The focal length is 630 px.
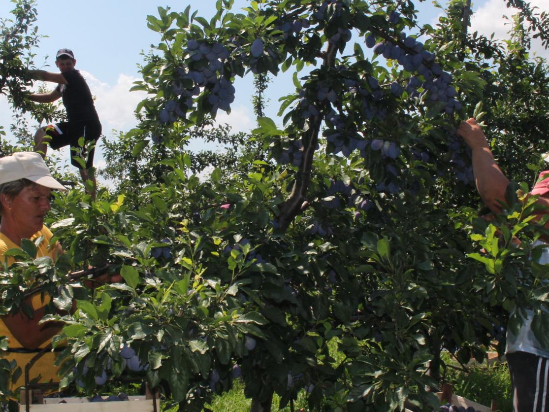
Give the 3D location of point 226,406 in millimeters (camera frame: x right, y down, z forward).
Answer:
(-314, 1299, 4138)

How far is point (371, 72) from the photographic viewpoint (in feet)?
6.88

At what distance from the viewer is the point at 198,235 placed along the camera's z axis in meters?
1.71

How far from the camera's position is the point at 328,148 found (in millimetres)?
2045

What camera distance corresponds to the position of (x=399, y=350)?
5.37 feet

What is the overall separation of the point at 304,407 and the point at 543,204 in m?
1.33

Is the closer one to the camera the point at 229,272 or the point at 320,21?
the point at 229,272

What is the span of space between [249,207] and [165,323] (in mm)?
610

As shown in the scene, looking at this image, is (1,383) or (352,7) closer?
(1,383)

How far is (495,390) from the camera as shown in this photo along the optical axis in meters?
4.36

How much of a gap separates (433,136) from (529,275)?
54cm

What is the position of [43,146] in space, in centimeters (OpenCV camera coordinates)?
(-185, -48, 505)

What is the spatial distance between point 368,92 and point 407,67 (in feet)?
0.49

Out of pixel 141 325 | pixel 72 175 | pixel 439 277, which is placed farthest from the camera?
pixel 72 175

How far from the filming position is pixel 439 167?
2.25 m

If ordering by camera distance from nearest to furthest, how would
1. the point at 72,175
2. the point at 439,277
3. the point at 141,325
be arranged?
the point at 141,325 < the point at 439,277 < the point at 72,175

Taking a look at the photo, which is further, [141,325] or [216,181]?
[216,181]

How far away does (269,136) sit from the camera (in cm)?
218

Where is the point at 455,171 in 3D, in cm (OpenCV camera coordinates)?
(65, -12, 228)

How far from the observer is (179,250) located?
5.91ft

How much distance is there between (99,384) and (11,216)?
904 mm

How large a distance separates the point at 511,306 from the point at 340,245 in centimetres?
52

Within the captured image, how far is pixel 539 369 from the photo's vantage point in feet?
6.82
